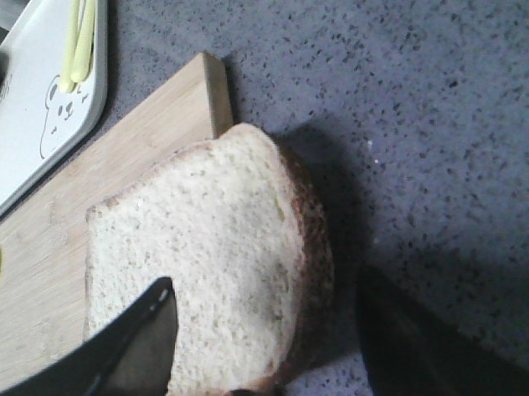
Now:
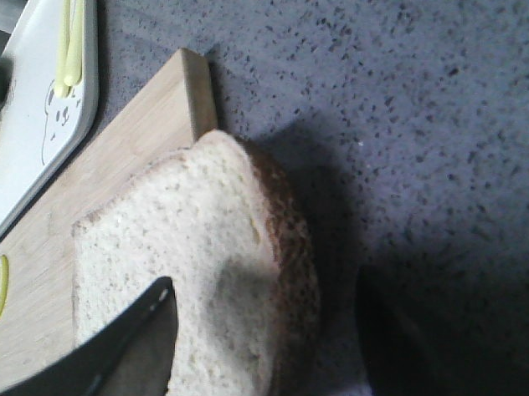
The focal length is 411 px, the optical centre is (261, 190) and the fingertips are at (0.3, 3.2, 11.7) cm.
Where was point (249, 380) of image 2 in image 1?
[272, 338]
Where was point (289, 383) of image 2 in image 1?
[309, 338]
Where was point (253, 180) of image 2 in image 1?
[280, 167]
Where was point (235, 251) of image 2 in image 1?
[261, 228]
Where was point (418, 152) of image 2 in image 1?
[421, 150]
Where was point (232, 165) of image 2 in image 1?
[259, 154]
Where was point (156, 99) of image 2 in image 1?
[175, 97]
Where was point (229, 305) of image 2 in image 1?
[253, 275]
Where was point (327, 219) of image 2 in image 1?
[337, 206]
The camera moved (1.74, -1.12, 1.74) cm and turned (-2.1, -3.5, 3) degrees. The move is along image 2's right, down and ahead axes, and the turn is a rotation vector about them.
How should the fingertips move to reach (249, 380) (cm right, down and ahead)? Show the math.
Same point in image 1: (272, 338)
Lens distortion: small
With the camera's turn undone = (272, 338) rotated by (2.1, 3.5, -3) degrees = (304, 320)
Parallax in y = 320 − 380 = -60 px
Pixels from centre = 320 − 190 = 130 px
Depth = (focal length × move down − pixels from centre × move ahead) / parallax = (411 × (-1.12) − 130 × 1.74) / (-60) = (-460.32 − 226.2) / (-60) = -686.52 / (-60) = 11.4 cm
Right of the camera = (x − centre x) × depth / focal length = (249 − 261) × 11.4 / 411 = -0.3 cm
Down from the camera = (y − centre y) × depth / focal length = (380 − 190) × 11.4 / 411 = 5.3 cm
Offset = (right, down, depth) − fingertips = (-0.3, 5.3, 11.4) − (0.3, 3.2, 11.7) = (-0.6, 2.1, -0.3) cm
Would closing now pinch that exact spot? no
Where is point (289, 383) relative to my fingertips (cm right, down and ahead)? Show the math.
Same point in image 1: (309, 338)
Lens distortion: small
With the camera's turn undone = (309, 338) rotated by (2.1, 3.5, -3) degrees = (341, 319)
Parallax in y = 319 − 383 = -64 px
Pixels from centre = 319 − 190 = 129 px
Depth = (focal length × move down − pixels from centre × move ahead) / parallax = (411 × (-1.12) − 129 × 1.74) / (-64) = (-460.32 − 224.46) / (-64) = -684.78 / (-64) = 10.7 cm
Right of the camera = (x − centre x) × depth / focal length = (289 − 261) × 10.7 / 411 = 0.7 cm
Down from the camera = (y − centre y) × depth / focal length = (383 − 190) × 10.7 / 411 = 5.0 cm
Offset = (right, down, depth) − fingertips = (0.7, 5.0, 10.7) − (0.3, 3.2, 11.7) = (0.4, 1.8, -1.0) cm
Would closing now pinch that exact spot? maybe
